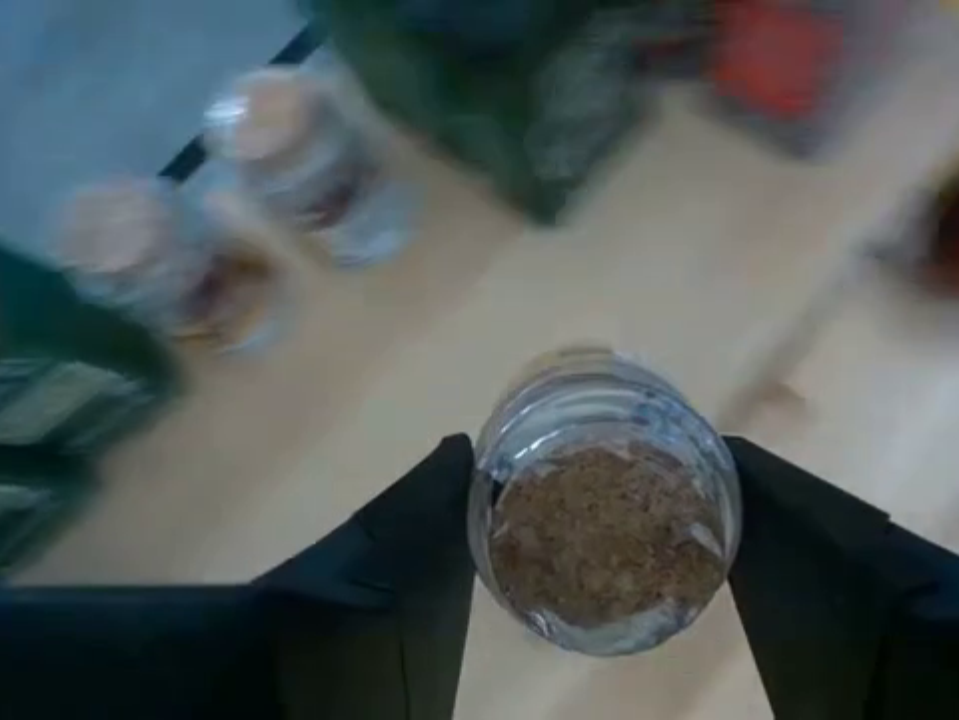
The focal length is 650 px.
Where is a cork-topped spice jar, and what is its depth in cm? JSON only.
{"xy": [606, 493], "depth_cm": 7.8}
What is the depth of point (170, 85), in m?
1.52
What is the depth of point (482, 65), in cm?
14.2
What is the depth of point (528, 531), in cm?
7.9
